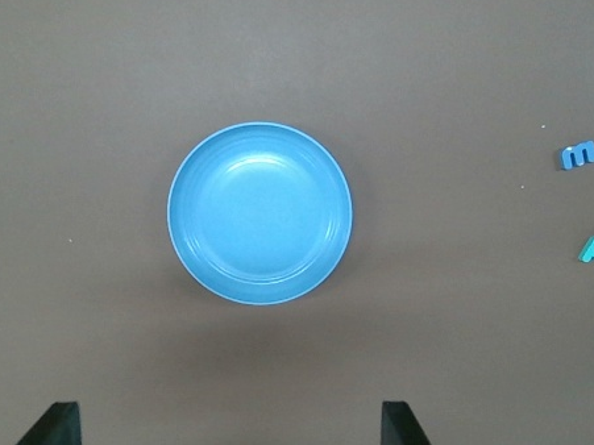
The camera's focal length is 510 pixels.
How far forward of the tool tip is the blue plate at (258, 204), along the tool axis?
It's 0.400 metres.
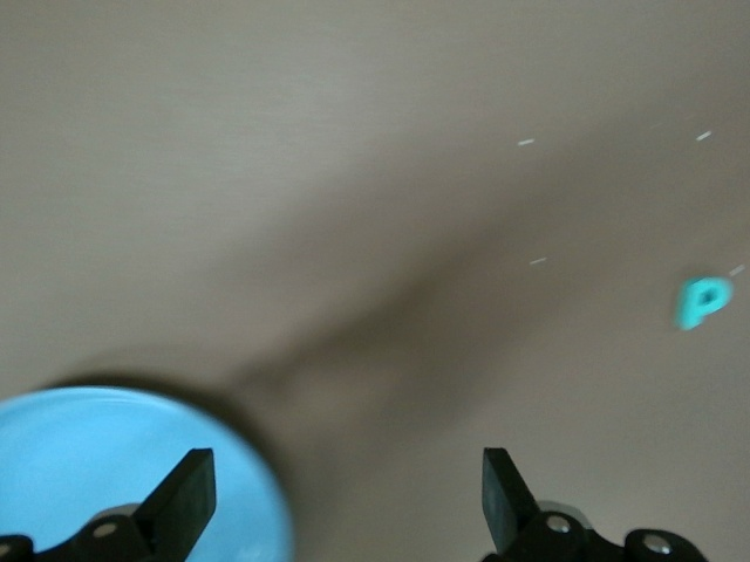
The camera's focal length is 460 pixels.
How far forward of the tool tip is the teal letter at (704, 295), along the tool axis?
It's 0.124 metres.
